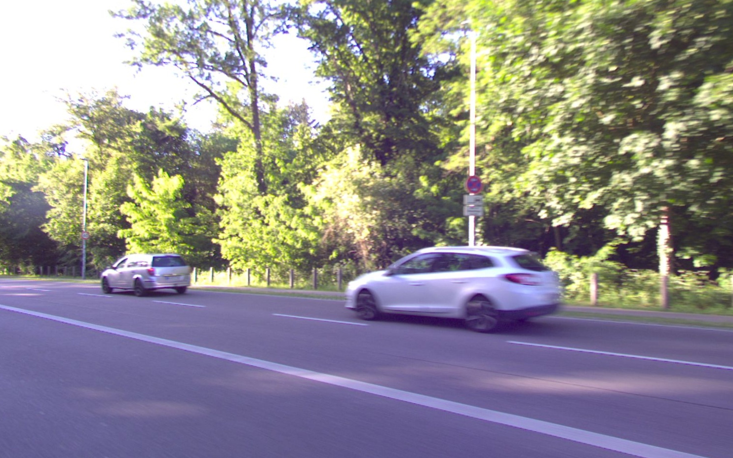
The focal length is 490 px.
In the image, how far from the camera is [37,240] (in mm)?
44075

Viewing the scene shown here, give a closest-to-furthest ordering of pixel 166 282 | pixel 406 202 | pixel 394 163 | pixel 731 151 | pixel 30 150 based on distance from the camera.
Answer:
1. pixel 731 151
2. pixel 166 282
3. pixel 406 202
4. pixel 394 163
5. pixel 30 150

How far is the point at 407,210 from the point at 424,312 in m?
12.4

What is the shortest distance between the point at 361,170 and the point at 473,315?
14176 mm

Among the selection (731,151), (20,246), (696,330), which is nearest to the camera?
(696,330)

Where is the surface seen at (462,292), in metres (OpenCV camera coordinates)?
(1.69, 1.10, 8.58)

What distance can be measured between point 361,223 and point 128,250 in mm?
24720

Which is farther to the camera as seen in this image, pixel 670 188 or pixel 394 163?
pixel 394 163

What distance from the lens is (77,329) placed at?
9.99 m

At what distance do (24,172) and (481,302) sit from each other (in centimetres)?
6012

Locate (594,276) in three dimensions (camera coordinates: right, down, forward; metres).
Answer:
(3.53, 0.71, 7.47)

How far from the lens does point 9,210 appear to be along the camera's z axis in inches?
1740

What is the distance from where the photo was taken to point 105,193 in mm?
37489

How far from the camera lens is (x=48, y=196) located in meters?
40.1

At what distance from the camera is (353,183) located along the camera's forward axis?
67.6 ft

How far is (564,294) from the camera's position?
7.42m

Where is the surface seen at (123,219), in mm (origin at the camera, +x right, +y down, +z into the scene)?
(-17642, -631, 36552)

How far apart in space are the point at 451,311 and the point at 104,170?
136 feet

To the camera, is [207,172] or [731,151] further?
[207,172]

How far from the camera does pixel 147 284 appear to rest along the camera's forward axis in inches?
650

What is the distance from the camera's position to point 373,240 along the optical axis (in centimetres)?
2174

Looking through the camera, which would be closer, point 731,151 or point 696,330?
point 696,330

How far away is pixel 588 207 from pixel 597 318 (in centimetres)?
1250
